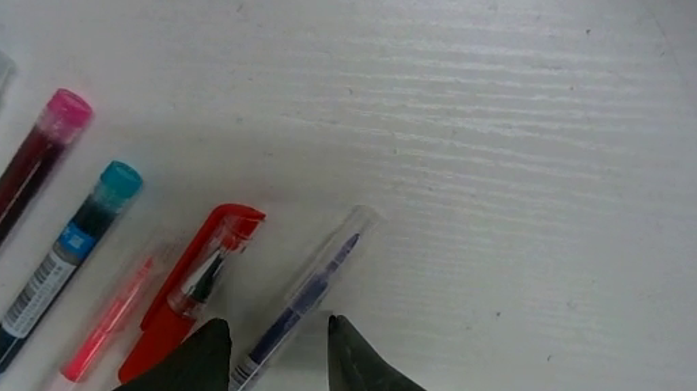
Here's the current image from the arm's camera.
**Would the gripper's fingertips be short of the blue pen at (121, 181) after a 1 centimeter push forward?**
yes

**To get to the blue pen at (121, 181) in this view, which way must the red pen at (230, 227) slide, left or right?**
left

